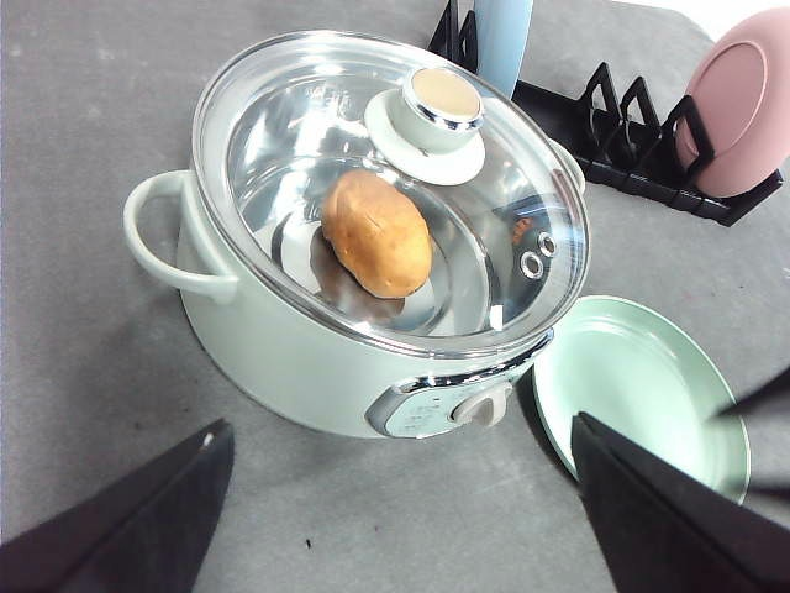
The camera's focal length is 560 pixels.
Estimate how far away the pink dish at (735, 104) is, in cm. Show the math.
Physical size ≈ 18.6 cm
Opposite edges: (732, 27), (732, 195)
Size in the image = 195 − 27 = 168 px
Depth = focal length × physical size / size in the image = 560 × 18.6 / 168 = 62.0 cm
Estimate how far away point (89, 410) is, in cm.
33.4
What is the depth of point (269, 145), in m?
0.369
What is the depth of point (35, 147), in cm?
41.8
